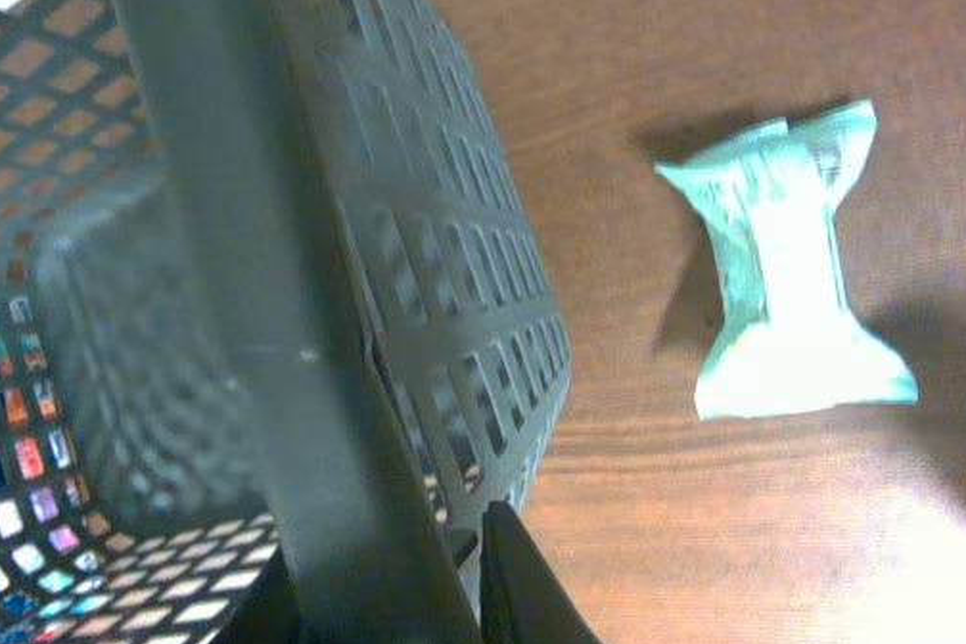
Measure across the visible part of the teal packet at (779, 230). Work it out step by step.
Physical span ≈ 12.2 cm
Edges: (763, 124), (806, 410)
Span in the image = √((806 − 763)² + (410 − 124)²) = 289 px
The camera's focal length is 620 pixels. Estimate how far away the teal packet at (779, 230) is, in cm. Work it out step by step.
Depth = focal length × physical span / span in the image = 620 × 12.2 / 289 = 26.2 cm
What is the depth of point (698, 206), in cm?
27.1
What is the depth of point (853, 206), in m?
0.266
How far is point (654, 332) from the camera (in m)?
0.306
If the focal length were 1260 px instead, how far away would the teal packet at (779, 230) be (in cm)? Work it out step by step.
Depth = focal length × physical span / span in the image = 1260 × 12.2 / 289 = 53.2 cm
